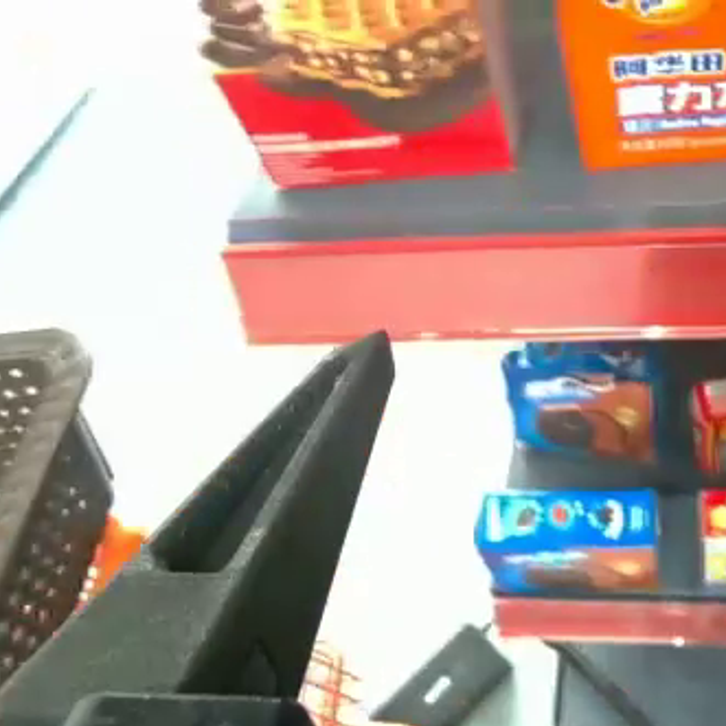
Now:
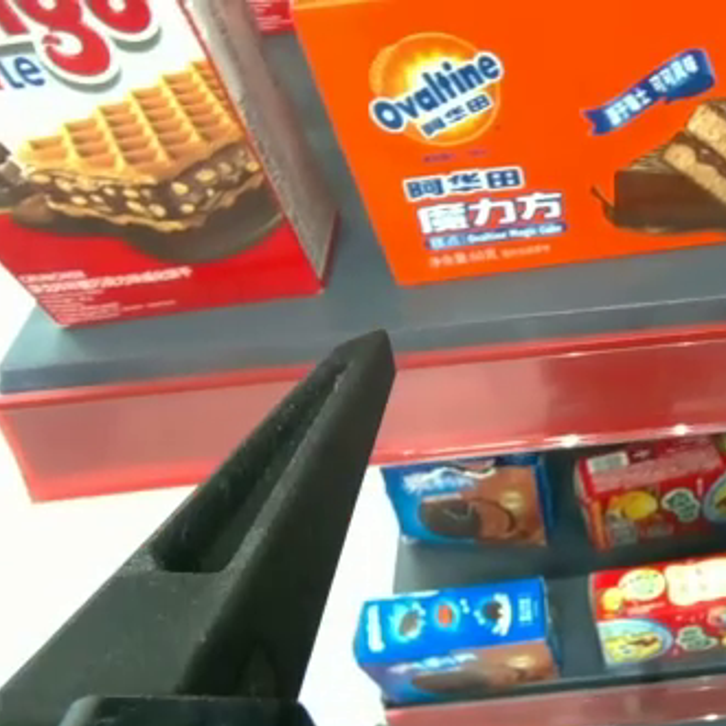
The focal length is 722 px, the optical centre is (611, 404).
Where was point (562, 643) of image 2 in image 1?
[663, 556]
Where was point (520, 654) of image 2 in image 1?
[627, 559]
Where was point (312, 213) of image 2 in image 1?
[516, 90]
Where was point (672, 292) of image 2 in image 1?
out of view
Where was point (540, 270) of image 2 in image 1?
[722, 163]
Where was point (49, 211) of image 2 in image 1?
[288, 72]
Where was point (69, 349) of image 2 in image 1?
[285, 209]
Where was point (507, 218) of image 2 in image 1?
[702, 105]
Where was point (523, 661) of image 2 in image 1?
[628, 566]
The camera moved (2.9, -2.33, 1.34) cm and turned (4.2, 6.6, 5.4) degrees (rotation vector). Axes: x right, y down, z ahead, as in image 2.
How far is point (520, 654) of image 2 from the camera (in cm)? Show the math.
Match in image 1: (627, 559)
Lens distortion: small
Corrected for the turn = (627, 559) rotated by (-4.2, -6.6, -5.4) degrees = (561, 618)
Parallax in x = 561 − 520 = 41 px
Pixels from centre = 561 − 611 = -50 px
Depth = (focal length × move right − pixels from centre × move ahead) ÷ parallax = (722 × 2.9 − (-50) × 1.34) ÷ 41 = (2093.8 − (-67)) ÷ 41 = 2160.8 ÷ 41 = 52.7 cm
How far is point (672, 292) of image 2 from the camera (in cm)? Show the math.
Match in image 1: out of view, so can't triangulate
Estimated depth ≈ 24.6 cm
